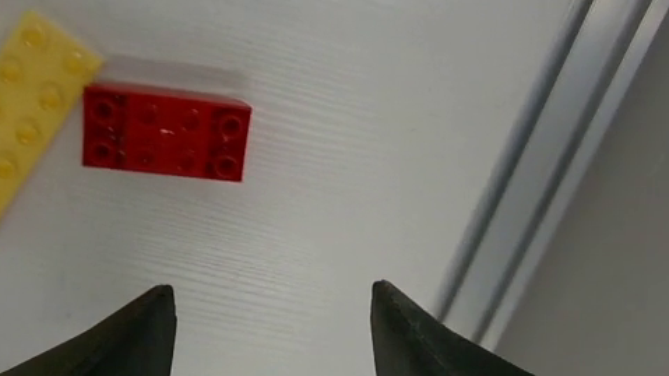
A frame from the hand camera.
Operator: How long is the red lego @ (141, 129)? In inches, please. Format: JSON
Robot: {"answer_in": 2.4}
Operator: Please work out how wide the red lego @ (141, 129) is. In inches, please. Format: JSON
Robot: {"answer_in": 1.3}
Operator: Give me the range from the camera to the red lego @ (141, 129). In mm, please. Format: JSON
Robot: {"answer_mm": 211}
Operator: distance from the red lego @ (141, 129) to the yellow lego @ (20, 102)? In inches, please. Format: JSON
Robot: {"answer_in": 1.8}
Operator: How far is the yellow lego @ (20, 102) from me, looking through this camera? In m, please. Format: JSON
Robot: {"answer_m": 0.205}
